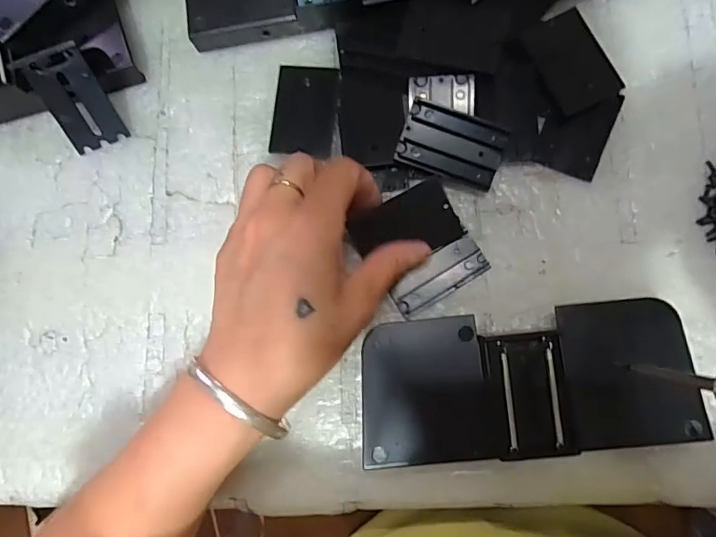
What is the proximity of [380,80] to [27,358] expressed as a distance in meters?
0.26

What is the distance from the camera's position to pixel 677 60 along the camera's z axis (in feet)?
0.92

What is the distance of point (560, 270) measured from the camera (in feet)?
0.88

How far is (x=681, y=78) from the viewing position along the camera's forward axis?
0.911ft

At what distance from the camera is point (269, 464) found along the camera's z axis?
0.27 metres

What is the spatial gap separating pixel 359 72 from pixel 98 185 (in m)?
0.17

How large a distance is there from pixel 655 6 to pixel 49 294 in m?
0.39

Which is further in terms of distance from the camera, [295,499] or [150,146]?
[150,146]

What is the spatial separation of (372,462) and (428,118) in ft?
0.60

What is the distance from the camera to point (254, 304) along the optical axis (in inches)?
8.21

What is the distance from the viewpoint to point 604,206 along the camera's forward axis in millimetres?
273

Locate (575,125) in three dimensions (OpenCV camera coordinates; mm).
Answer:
(123, -81, 276)

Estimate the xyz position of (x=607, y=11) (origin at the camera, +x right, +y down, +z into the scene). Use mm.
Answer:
(146, -151, 286)

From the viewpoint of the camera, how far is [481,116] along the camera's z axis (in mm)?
268

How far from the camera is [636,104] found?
0.28 metres

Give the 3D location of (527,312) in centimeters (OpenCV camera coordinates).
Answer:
(9.3, 2.4, 26.7)

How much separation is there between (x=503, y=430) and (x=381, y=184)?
0.14 m

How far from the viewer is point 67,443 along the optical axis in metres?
0.27

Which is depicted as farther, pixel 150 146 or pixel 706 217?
pixel 150 146

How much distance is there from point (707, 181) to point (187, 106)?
0.996ft
